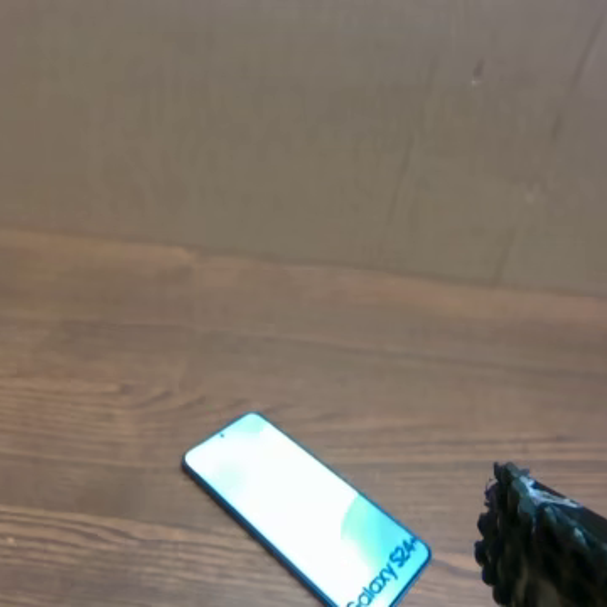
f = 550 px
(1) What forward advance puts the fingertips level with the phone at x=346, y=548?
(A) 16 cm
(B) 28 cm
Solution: A
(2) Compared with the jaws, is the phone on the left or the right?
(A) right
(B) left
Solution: A
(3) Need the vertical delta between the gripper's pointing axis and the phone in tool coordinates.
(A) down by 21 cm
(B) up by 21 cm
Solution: A
